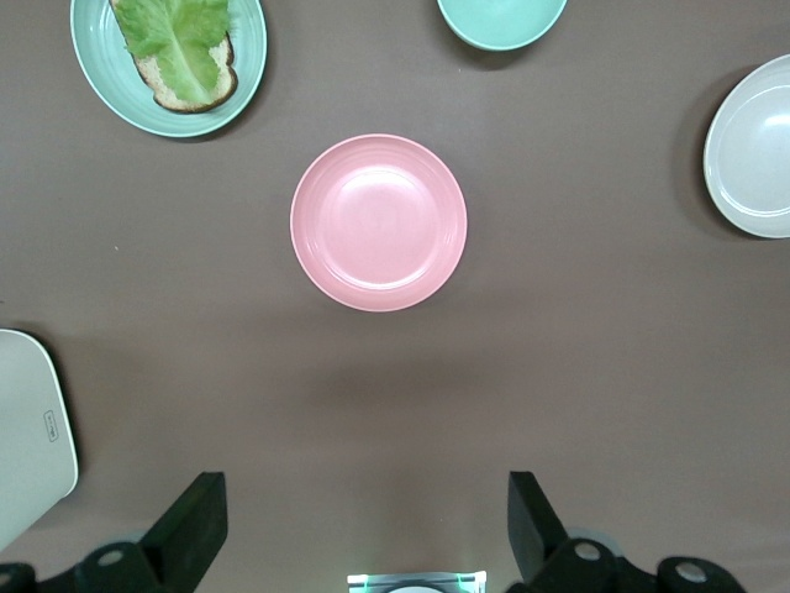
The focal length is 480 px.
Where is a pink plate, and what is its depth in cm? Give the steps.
Pixel: (380, 222)
Opposite edges: (290, 223), (467, 223)
Span in pixels = 467 − 290 = 177 px
True span ≈ 19.8 cm
Depth = focal length × true span ÷ span in pixels = 480 × 19.8 ÷ 177 = 53.7 cm
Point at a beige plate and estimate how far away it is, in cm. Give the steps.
Pixel: (753, 148)
Opposite edges: (746, 77), (746, 231)
Span in pixels = 231 − 77 = 154 px
True span ≈ 16.6 cm
Depth = focal length × true span ÷ span in pixels = 480 × 16.6 ÷ 154 = 51.7 cm
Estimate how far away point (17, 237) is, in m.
0.557
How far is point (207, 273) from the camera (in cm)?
57.0
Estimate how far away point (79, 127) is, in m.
0.531
